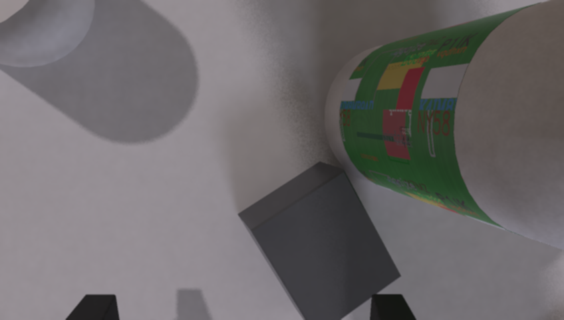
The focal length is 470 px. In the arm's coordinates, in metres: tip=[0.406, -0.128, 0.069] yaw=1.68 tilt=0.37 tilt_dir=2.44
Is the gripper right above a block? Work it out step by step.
Block: pixel (320, 243)
Where the gripper would land: (214, 245)
Gap right in the picture ≈ 0.033 m
Gap up in the picture ≈ 0.004 m
Picture right, in the arm's axes = (cos(yaw), sin(yaw)) = (cos(1.68), sin(1.68)) = (-0.109, 0.994)
Picture up, in the arm's axes = (-sin(yaw), cos(yaw)) = (-0.994, -0.109)
Move = gap right * picture right + gap up * picture up = 0.033 * (-0.109, 0.994) + 0.004 * (-0.994, -0.109) = (-0.008, 0.032) m
Goal = tip + move = (0.406, -0.128) + (-0.008, 0.032) = (0.398, -0.096) m
Length of the move = sqrt((-0.008)^2 + 0.032^2) = 0.033 m
Lined up (within 0.02 m)? 0.033 >= 0.02, so no
